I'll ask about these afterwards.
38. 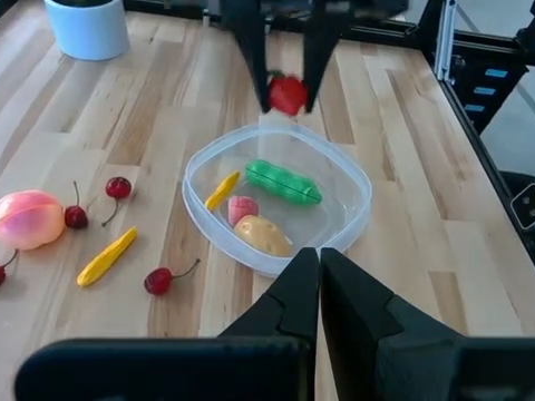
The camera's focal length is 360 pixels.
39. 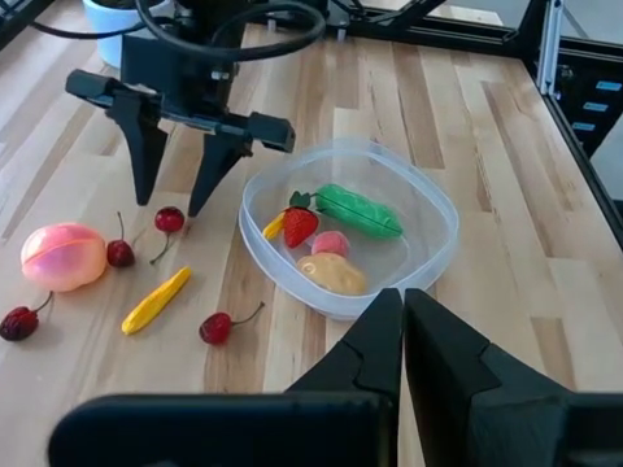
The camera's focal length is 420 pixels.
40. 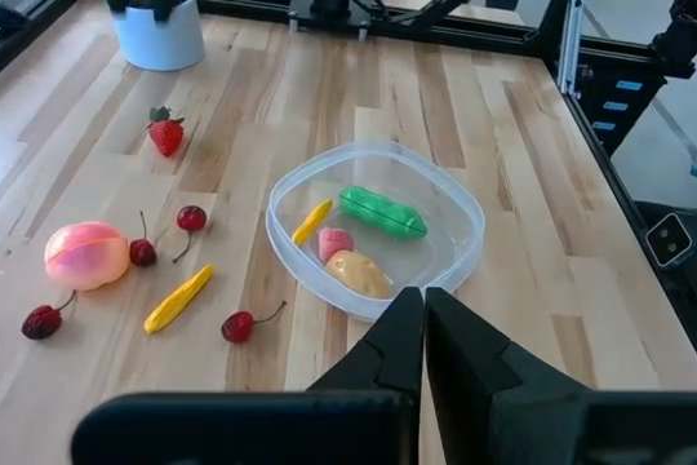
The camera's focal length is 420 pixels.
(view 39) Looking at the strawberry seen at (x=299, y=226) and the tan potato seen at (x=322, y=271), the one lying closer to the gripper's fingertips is the tan potato.
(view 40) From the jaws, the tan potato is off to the left as seen in the photo.
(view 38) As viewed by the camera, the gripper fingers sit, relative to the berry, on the right.
